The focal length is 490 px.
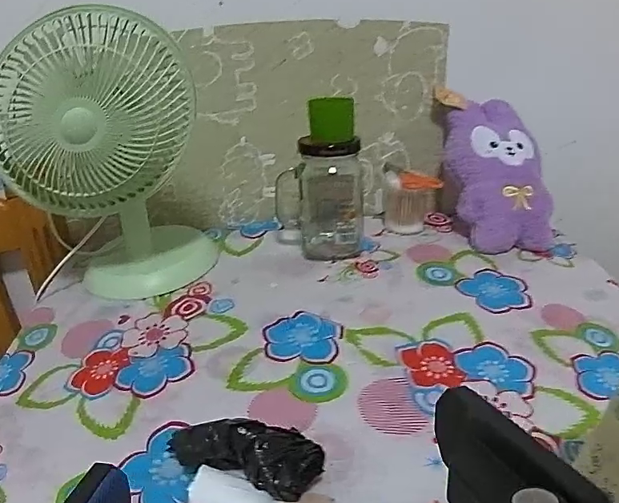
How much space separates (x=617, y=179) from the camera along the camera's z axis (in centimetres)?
72.8

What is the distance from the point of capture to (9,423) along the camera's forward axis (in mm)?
350

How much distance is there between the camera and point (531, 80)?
65.2 cm

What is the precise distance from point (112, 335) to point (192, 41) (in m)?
0.384

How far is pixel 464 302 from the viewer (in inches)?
19.26

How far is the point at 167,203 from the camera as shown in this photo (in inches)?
26.83

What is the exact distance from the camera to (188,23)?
58.4 centimetres

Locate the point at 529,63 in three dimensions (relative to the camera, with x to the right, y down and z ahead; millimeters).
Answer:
(317, -288, 641)

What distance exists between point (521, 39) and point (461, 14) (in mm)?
99

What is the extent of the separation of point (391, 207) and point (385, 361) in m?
0.286

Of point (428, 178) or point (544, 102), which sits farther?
point (544, 102)

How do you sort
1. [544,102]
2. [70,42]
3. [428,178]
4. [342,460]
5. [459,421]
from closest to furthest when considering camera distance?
[459,421] < [342,460] < [70,42] < [428,178] < [544,102]

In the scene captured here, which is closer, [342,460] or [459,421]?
[459,421]

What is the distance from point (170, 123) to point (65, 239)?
33.7 cm

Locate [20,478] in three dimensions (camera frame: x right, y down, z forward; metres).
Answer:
(-0.220, 0.161, 0.295)

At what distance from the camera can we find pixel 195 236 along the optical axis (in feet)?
2.029

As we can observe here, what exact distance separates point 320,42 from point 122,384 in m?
0.480

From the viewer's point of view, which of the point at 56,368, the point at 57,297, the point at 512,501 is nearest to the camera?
the point at 512,501

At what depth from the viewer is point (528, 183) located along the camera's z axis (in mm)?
583

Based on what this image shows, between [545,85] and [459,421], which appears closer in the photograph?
[459,421]

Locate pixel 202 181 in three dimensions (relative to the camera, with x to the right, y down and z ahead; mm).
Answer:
(-149, -100, 675)

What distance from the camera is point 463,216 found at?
61.0 centimetres

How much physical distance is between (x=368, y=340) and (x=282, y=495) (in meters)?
0.195
